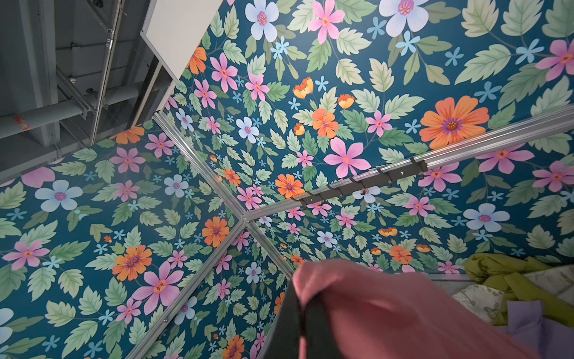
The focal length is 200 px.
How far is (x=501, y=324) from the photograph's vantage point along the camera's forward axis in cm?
44.6

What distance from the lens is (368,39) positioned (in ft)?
1.327

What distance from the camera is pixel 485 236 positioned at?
538 millimetres

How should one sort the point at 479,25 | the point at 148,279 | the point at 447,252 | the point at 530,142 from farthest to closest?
the point at 148,279, the point at 447,252, the point at 530,142, the point at 479,25

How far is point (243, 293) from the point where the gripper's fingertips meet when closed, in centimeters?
95.6

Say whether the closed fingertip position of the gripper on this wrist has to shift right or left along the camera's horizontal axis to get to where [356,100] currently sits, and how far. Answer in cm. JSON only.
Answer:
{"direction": "right", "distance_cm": 13.6}

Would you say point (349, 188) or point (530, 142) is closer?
point (530, 142)

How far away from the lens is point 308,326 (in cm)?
6.6

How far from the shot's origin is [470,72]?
37.3cm

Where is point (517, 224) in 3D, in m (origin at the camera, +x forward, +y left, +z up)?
(0.486, -0.531, -0.117)

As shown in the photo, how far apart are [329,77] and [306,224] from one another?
0.544 m

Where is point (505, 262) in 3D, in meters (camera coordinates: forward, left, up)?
(0.517, -0.532, -0.217)

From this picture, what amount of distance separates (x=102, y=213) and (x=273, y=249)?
683 mm

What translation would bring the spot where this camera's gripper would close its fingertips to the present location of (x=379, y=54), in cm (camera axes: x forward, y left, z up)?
(31.6, -16.4, 27.8)

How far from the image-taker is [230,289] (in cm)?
85.8

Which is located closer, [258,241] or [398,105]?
[398,105]

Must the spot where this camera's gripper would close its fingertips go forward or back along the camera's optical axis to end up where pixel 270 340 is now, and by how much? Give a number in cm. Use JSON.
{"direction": "back", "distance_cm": 3.2}

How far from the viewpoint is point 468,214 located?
0.527 meters

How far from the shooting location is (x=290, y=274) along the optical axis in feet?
3.538

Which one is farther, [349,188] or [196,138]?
[196,138]

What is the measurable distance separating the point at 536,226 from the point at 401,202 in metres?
0.289

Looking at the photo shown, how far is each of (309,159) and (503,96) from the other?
444mm

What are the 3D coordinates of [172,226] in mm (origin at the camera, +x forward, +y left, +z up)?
(757, 484, -190)

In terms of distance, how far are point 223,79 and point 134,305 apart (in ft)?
2.336

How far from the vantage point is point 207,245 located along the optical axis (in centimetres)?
83.8

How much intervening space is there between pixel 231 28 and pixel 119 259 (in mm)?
725

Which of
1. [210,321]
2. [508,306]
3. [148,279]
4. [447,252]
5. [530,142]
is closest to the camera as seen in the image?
[530,142]
